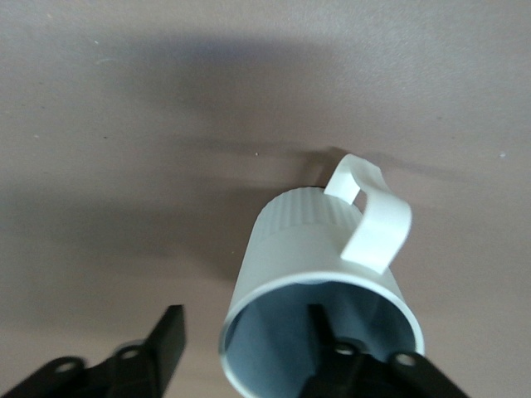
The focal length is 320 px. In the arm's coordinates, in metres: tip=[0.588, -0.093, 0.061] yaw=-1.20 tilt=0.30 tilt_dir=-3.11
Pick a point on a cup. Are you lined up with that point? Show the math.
Cup: at (319, 290)
Spot straight below the gripper: (246, 317)
Offset right in the image ≈ 0.041 m
Offset up in the image ≈ -0.018 m (measured in the arm's xy plane; from this camera angle, the point appears above the landing spot)
Image right, in the arm's axes = (cos(yaw), sin(yaw)) = (cos(-1.20), sin(-1.20)) = (0.362, -0.932)
Image up, in the arm's axes = (-sin(yaw), cos(yaw)) = (0.932, 0.362)
Move = offset right × image right + offset up × image up = 0.041 × (0.362, -0.932) + (-0.018) × (0.932, 0.362) = (-0.002, -0.045) m
New position = tip + move = (0.588, -0.093) + (-0.002, -0.045) = (0.586, -0.138) m
Length of the move = √((-0.002)² + (-0.045)²) = 0.045 m
Lined up (within 0.02 m)? 0.045 ≥ 0.02, so no
